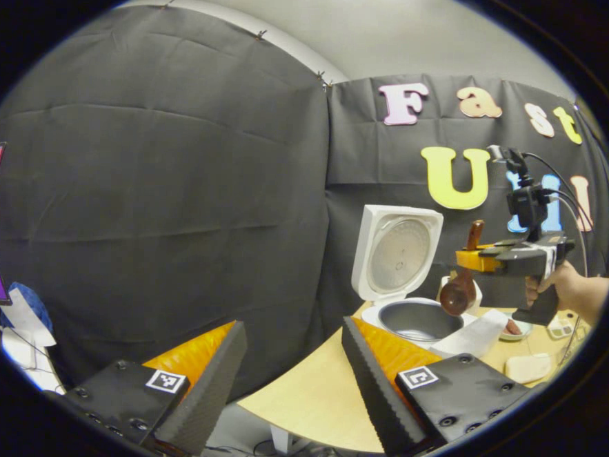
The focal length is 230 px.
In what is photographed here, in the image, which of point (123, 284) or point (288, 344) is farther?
point (288, 344)

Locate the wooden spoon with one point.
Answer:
(462, 279)

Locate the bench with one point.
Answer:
(322,396)

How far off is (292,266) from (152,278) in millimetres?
627

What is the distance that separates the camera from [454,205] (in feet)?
2.782

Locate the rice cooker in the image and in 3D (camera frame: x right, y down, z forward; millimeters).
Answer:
(401, 293), at (279, 207, 560)

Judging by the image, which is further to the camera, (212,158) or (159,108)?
(212,158)

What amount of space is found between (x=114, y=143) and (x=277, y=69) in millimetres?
922

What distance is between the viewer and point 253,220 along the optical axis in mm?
835

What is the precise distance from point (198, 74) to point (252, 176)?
521 millimetres

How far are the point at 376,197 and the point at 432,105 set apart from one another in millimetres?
703

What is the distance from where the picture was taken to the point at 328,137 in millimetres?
1228

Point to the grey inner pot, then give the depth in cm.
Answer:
[415,318], 54.7 cm

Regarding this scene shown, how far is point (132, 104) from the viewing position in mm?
397

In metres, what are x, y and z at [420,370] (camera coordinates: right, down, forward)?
(0.052, 0.069, 0.066)

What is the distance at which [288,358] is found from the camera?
1.032 metres

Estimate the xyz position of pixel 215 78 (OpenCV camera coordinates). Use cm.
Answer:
(-33.0, -66.1, 61.0)

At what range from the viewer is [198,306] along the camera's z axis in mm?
651

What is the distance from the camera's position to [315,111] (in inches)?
44.39

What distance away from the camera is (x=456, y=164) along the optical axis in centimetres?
83.5
